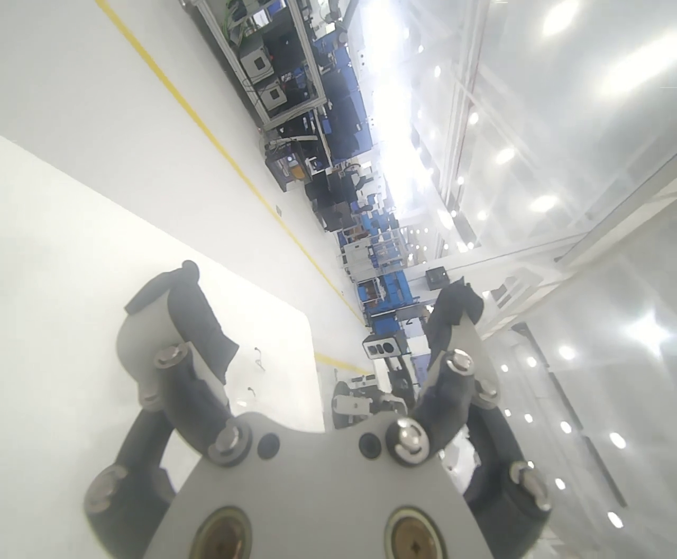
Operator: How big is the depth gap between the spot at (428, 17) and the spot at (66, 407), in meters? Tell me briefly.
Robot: by 6.28 m
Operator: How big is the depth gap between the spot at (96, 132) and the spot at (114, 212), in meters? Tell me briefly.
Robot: by 0.69 m
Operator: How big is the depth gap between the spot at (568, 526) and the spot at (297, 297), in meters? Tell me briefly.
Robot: by 4.94 m
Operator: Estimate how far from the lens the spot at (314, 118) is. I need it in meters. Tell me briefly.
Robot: Roughly 2.91 m.
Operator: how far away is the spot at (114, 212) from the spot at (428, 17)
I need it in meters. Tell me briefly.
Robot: roughly 9.91 m
